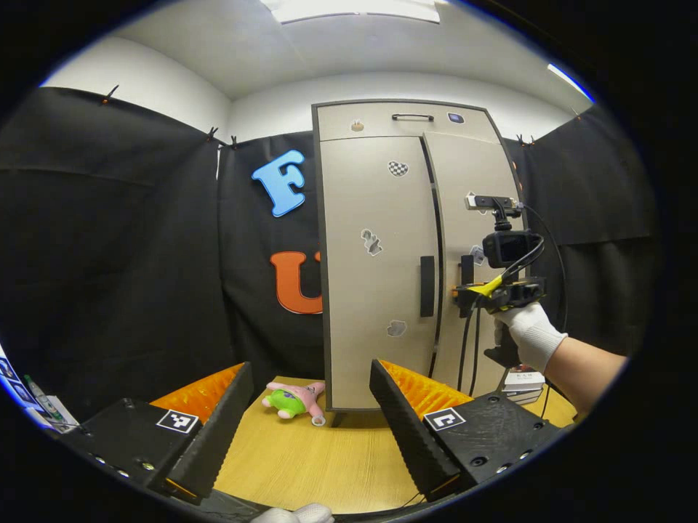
How far is the tall shoe cabinet at (390, 247) from where the picture was taken? Say it as you would aloud.
Answer:
Fifty-one centimetres.
distance camera the surface at (177, 258)
Say it as you would aloud.
Answer:
Seventy-one centimetres.
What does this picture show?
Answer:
A wide-angle view from a gripper facing a cabinet with stickers on it, while a gloved hand on the right holds another device near the cabinet's handles.
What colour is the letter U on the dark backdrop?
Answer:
Orange
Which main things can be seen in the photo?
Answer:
Cabinet, plush toy, two letters, gripper jaws, gloved hand, handheld device, black curtains
I'd like to know which is nearer the camera: the surface at (177, 171) or the surface at (249, 251).
Answer:
The surface at (177, 171).
Estimate how far from the lens the surface at (410, 260) is. Say it as you would aloud.
Answer:
Fifty-one centimetres.
